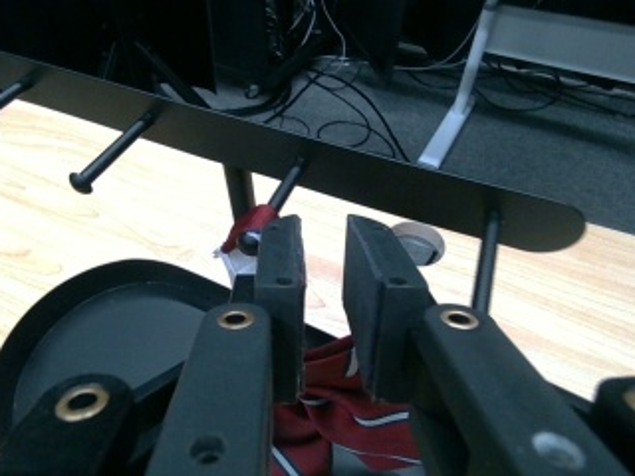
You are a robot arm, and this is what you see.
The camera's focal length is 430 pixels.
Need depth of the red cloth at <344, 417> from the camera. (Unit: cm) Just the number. 20.4
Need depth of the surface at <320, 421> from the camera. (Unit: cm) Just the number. 20.9
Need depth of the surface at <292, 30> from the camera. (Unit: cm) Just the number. 171.0
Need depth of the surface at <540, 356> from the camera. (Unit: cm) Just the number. 30.4
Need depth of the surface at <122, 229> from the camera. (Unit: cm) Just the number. 37.8
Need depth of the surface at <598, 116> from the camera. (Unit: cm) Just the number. 162.1
